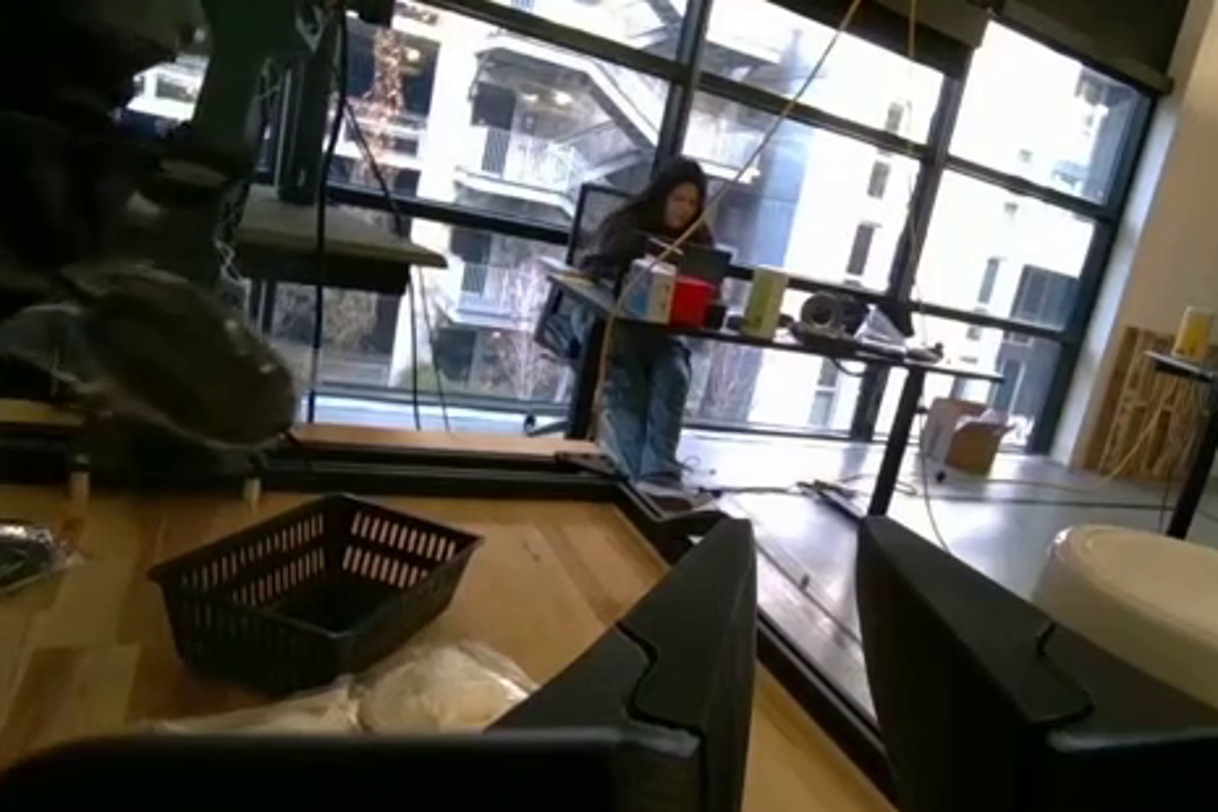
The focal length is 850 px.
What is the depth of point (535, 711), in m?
0.061
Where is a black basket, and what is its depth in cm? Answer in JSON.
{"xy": [320, 595], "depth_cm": 53.3}
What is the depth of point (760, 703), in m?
0.538
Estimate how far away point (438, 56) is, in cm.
318.9
